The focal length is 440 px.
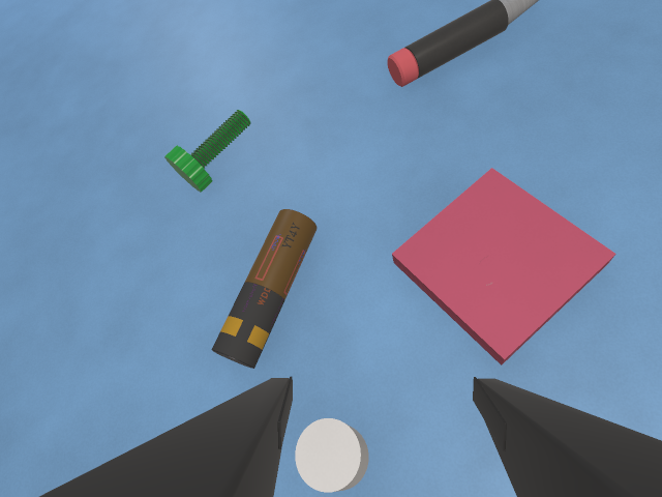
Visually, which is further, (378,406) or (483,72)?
(483,72)

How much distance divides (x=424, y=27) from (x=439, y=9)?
15 millimetres

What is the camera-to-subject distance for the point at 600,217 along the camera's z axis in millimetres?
177

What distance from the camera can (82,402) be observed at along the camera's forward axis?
0.189m

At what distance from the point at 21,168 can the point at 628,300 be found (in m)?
0.320

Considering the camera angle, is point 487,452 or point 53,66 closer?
point 487,452

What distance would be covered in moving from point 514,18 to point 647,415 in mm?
190

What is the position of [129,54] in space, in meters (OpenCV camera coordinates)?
(-0.134, -0.129, 0.296)

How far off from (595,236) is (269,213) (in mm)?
139

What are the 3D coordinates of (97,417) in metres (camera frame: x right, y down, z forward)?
(-0.097, 0.070, 0.184)

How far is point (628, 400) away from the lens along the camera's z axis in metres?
0.147

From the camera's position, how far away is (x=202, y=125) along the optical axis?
0.250m

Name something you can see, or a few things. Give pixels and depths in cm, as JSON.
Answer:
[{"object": "tile", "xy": [501, 263], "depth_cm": 16.8}, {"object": "bolt", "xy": [206, 151], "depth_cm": 21.9}, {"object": "battery", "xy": [265, 289], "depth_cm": 17.5}, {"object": "cap", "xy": [331, 456], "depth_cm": 14.1}, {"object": "marker", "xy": [454, 39], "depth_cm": 21.8}]

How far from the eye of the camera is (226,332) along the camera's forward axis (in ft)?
0.556

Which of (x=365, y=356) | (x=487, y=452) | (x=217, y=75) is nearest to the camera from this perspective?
(x=487, y=452)

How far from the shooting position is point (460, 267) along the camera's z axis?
0.170 metres

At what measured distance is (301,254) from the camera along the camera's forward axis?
18.6cm

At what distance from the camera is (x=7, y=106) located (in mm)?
300
